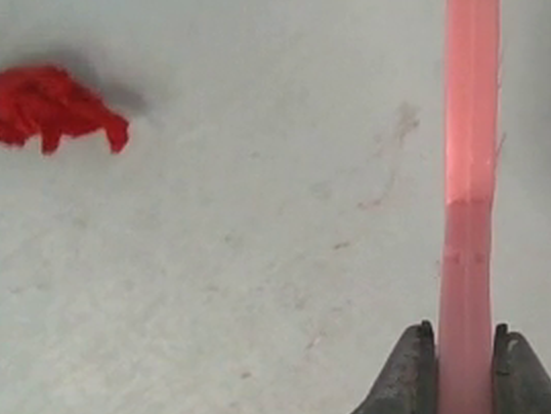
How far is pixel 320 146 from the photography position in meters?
0.331

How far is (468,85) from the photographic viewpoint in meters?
0.164

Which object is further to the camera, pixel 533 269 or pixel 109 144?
pixel 109 144

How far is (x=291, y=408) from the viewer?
34.6 cm

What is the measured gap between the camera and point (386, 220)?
12.99 inches

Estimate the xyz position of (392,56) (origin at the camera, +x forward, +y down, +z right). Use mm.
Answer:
(322, -55, 43)

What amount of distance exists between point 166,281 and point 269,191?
5.2cm

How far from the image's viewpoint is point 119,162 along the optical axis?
1.132ft

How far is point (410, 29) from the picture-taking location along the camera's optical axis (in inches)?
12.57

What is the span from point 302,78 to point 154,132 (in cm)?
5.7

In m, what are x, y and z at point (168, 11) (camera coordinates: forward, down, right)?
(0.334, -0.070, -0.036)

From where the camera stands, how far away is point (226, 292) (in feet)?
1.130

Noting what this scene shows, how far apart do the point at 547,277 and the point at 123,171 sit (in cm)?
16.2

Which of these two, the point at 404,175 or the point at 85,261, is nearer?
the point at 404,175

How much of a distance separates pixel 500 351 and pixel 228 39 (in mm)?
225

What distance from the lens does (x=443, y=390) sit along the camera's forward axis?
0.110 meters

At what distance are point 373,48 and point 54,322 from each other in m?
0.159

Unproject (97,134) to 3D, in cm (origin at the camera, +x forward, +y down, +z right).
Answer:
(34.5, -2.6, -6.2)

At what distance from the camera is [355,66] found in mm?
325

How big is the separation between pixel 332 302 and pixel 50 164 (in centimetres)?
11.4
